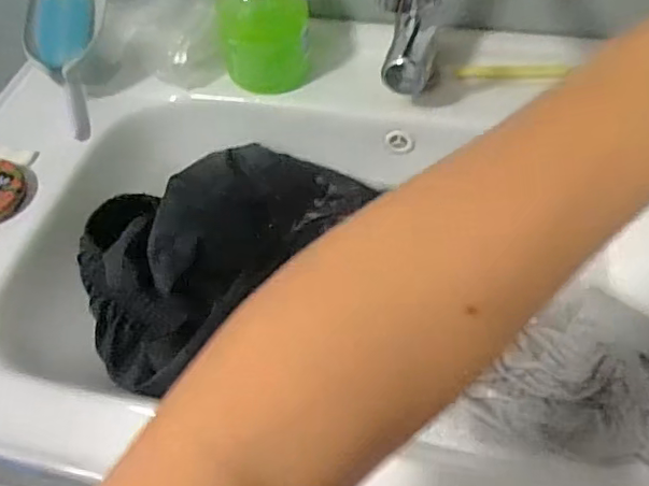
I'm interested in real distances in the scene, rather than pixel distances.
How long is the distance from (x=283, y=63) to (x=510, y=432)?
1.248 feet

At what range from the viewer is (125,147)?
0.56 meters

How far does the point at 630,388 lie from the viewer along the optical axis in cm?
43.7

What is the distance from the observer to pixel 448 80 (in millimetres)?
582

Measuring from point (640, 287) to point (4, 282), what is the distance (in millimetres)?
521

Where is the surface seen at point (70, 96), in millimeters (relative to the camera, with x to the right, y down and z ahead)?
(-244, -141, 584)

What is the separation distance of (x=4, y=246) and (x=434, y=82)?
1.332ft

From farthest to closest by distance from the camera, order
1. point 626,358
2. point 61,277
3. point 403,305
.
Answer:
point 61,277 > point 626,358 > point 403,305

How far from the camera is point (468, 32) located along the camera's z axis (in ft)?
1.93

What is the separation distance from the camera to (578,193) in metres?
0.22

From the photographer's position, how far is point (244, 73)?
57.9cm

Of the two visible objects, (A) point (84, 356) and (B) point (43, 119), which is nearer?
(A) point (84, 356)

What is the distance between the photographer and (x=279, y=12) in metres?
0.55

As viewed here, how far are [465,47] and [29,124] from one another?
1.380ft

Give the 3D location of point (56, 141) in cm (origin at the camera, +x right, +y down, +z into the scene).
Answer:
(-24.9, -9.5, 56.6)

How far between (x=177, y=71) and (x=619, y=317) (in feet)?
1.46

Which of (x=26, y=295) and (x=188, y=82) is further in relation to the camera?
(x=188, y=82)

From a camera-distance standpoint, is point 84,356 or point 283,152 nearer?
point 84,356

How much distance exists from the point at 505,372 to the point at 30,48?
51.0 cm

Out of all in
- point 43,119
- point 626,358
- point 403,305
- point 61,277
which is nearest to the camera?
point 403,305

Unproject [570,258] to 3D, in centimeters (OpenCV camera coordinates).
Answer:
(8.8, 0.6, 22.3)

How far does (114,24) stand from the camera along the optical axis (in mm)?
574

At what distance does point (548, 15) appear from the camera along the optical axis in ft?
1.84
